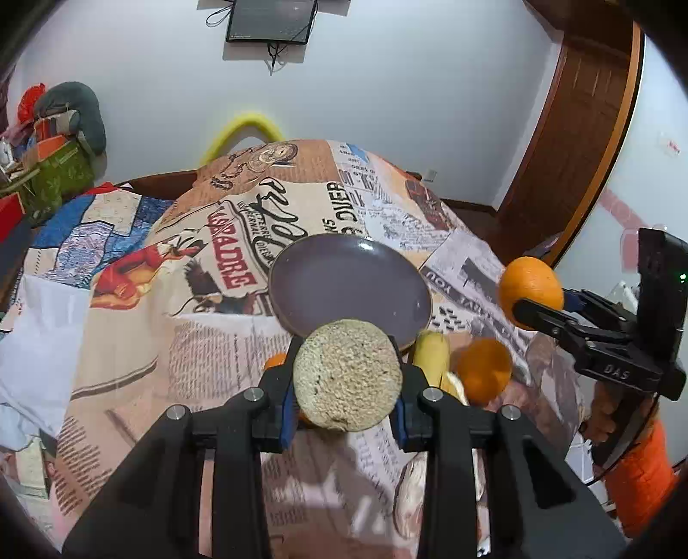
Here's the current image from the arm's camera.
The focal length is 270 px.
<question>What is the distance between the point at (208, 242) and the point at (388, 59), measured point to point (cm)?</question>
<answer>144.5 centimetres</answer>
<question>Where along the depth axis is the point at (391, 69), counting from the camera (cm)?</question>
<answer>113.7 centimetres</answer>
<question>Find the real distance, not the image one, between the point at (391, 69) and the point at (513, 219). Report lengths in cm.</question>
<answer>162.0 centimetres</answer>
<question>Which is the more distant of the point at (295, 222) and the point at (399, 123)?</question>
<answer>The point at (399, 123)</answer>
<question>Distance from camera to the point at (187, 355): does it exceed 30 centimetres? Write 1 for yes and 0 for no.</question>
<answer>0</answer>
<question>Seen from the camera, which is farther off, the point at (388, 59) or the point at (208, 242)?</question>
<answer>The point at (388, 59)</answer>
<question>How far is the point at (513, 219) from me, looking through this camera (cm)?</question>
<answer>196.6 centimetres</answer>
